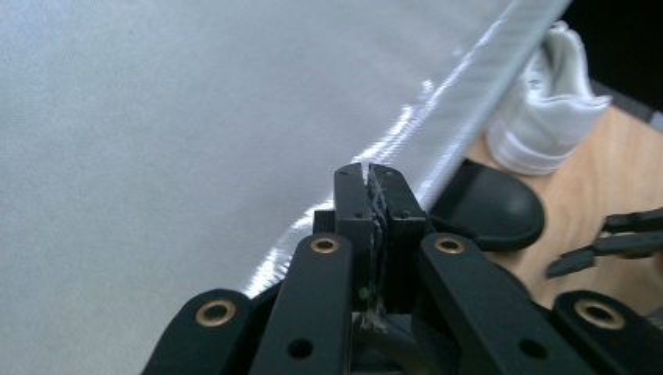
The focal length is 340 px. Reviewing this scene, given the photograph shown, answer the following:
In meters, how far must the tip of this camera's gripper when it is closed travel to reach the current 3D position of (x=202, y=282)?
0.06

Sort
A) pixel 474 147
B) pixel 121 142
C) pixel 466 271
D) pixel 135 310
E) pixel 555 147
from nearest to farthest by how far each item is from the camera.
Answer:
pixel 466 271 → pixel 135 310 → pixel 121 142 → pixel 555 147 → pixel 474 147

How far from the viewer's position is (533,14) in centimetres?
19.0

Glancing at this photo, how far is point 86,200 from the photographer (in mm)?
125

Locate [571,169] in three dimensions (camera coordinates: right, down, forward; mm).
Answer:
(279, -21, 392)

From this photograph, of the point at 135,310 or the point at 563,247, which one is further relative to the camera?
the point at 563,247

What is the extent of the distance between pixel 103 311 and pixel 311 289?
0.09 m

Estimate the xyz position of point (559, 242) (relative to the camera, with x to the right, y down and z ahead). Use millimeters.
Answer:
(233, 57, 345)

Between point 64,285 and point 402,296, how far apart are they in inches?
4.38

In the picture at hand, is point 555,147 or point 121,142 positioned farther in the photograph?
point 555,147

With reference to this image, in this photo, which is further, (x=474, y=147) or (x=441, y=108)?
(x=474, y=147)

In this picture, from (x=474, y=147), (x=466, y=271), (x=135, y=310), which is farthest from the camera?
(x=474, y=147)

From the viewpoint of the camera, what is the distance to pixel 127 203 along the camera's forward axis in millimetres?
127

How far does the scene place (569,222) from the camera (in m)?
0.36

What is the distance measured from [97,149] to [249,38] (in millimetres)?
83

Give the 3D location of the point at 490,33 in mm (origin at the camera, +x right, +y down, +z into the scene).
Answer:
(87, -85, 185)

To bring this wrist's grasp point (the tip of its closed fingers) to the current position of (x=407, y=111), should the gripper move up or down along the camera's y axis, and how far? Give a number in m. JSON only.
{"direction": "up", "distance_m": 0.037}

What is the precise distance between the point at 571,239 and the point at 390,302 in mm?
353

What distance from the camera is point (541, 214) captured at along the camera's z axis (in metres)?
0.30

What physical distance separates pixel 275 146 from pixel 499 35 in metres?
0.14

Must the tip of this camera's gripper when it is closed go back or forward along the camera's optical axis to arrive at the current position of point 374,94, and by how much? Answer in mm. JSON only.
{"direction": "forward", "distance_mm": 48}

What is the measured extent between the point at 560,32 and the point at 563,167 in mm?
149

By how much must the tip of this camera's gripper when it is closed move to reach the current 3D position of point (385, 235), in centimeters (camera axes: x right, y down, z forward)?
(0.3, 1.0, -2.9)

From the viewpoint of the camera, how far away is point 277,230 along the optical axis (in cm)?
12.6

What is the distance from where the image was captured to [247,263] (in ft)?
0.37

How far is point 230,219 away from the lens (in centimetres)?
12.9

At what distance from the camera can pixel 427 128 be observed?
0.484ft
